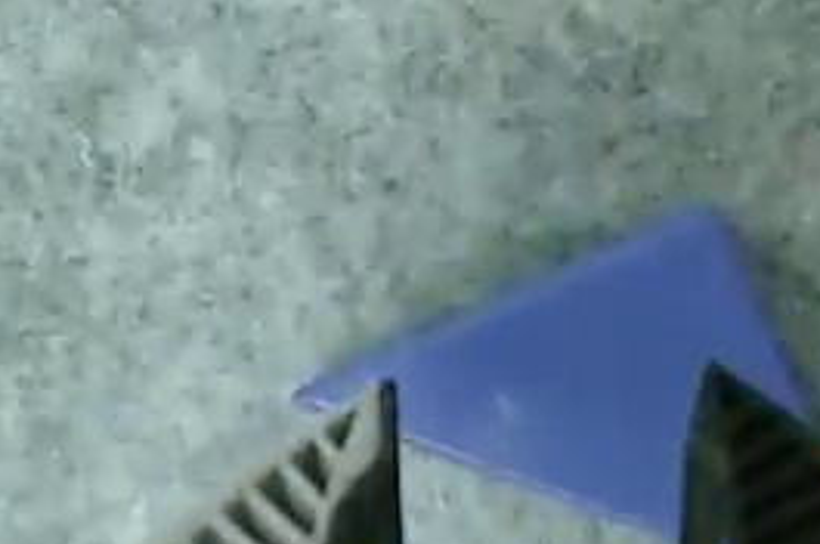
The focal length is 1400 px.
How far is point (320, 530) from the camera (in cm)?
10.3
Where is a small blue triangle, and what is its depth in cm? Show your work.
Pixel: (558, 387)
Opposite edges: (506, 296), (607, 515)
Apparent span = sqrt((607 - 506)**2 + (515 - 296)**2) = 241 px
Real span ~ 2.4 cm
Distance from the camera = focal length * real span / apparent span = 1400 * 2.4 / 241 = 13.9 cm
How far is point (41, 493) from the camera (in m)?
0.148
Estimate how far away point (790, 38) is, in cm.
14.8
